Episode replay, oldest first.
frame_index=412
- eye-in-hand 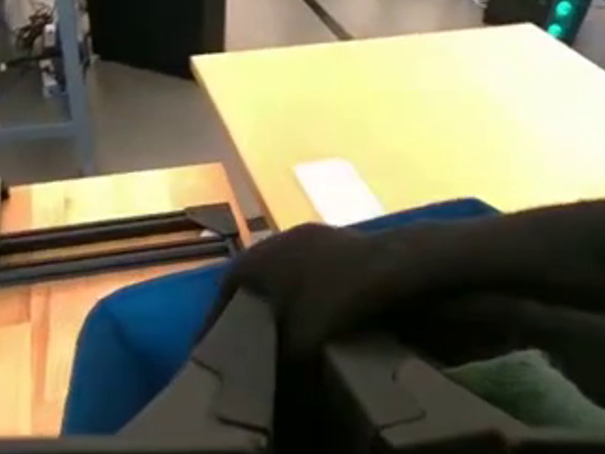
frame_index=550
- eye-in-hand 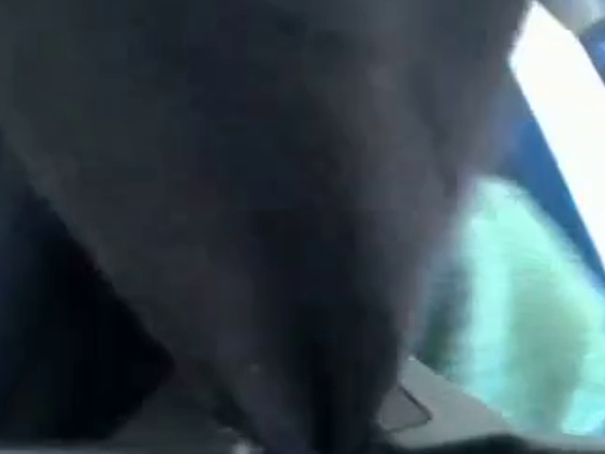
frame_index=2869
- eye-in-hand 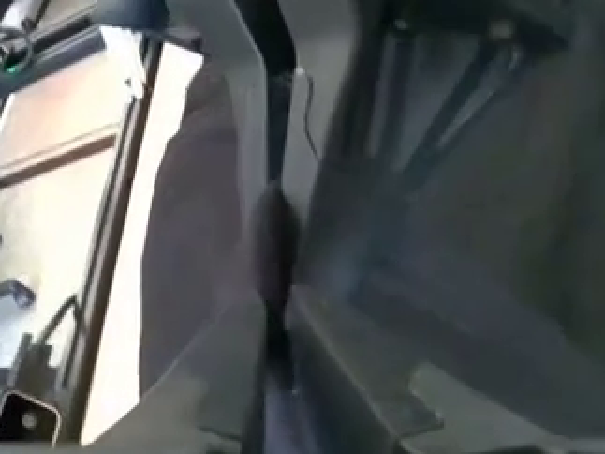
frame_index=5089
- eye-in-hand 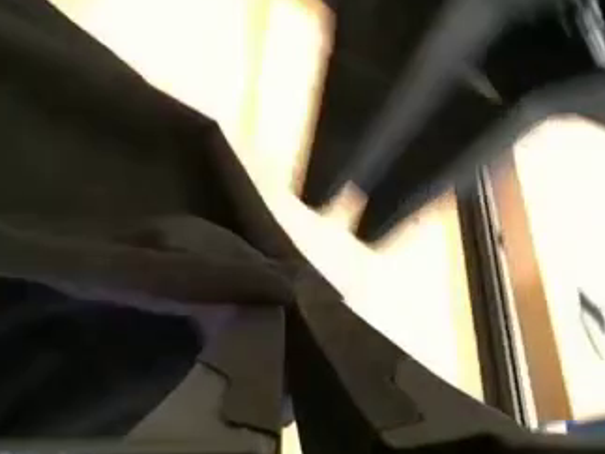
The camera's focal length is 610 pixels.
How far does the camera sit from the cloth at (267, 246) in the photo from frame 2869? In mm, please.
Roughly 122 millimetres.
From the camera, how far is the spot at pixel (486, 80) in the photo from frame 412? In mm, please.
The depth is 1177 millimetres.
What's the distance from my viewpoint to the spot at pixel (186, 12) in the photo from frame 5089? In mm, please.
It's 341 millimetres away.
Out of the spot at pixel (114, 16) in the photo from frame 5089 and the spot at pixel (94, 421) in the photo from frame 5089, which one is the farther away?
Looks like the spot at pixel (114, 16) in the photo from frame 5089.
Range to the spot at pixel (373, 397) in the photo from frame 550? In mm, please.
Its depth is about 68 millimetres.
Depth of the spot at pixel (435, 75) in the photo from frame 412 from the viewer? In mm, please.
Its depth is about 1176 millimetres.
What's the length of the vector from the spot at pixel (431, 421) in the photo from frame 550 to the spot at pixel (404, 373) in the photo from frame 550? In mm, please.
Looks like 11 millimetres.
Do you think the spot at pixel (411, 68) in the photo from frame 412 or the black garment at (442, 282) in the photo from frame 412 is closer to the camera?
That's the black garment at (442, 282) in the photo from frame 412.
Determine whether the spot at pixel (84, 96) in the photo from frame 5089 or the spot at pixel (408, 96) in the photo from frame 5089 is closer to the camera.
The spot at pixel (408, 96) in the photo from frame 5089 is the nearer one.
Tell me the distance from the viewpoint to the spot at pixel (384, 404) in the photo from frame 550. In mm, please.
66 millimetres from the camera.
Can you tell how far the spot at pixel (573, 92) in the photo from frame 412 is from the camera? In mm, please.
1165 millimetres or so.
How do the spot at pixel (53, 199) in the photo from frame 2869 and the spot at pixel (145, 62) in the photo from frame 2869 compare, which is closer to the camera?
The spot at pixel (145, 62) in the photo from frame 2869 sits closer.
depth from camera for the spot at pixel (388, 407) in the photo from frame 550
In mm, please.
Its depth is about 66 millimetres.
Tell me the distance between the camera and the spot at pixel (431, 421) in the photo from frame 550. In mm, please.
Roughly 63 millimetres.
